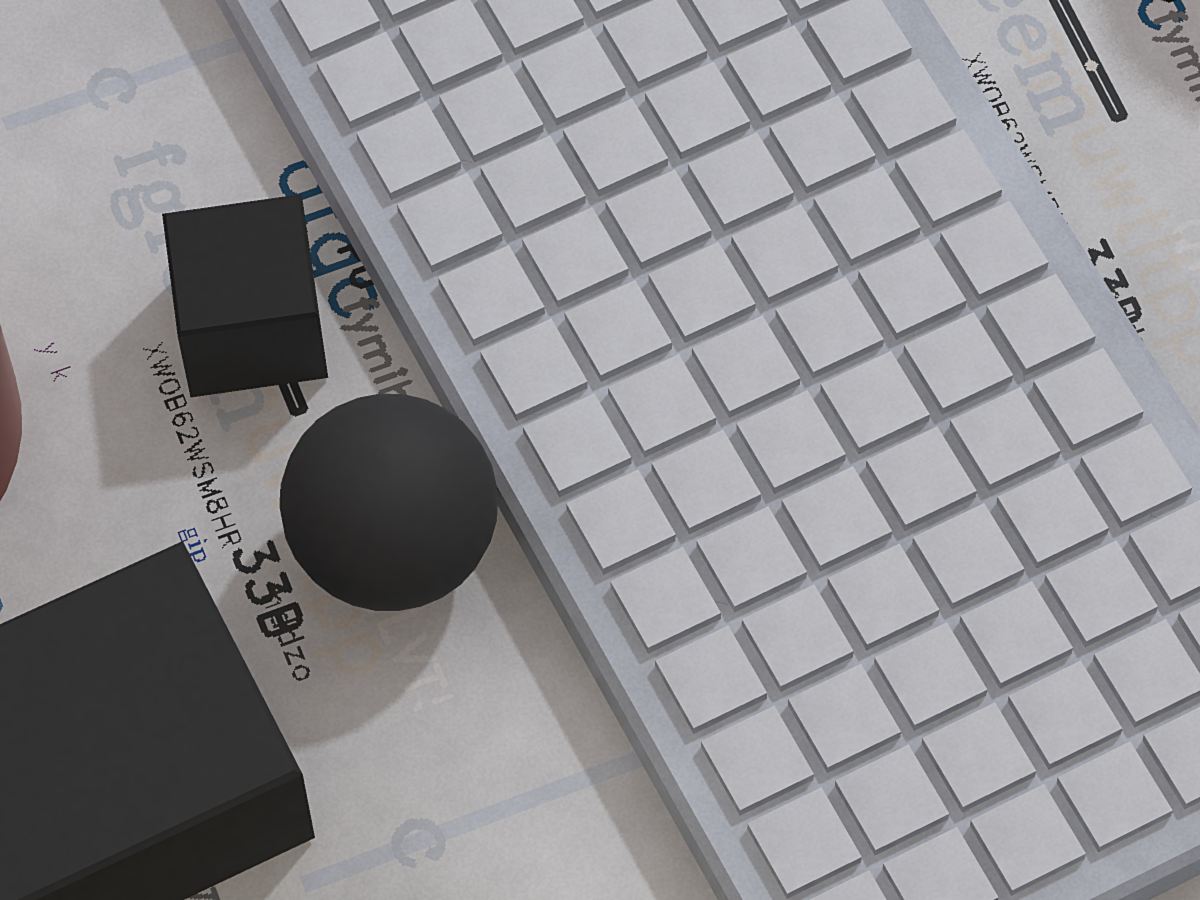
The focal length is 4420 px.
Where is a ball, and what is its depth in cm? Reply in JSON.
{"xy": [388, 502], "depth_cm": 84.5}
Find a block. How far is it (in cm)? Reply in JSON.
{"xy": [244, 295], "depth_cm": 88.0}
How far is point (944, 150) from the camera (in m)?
0.91
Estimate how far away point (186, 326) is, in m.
0.88
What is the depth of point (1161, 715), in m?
0.85
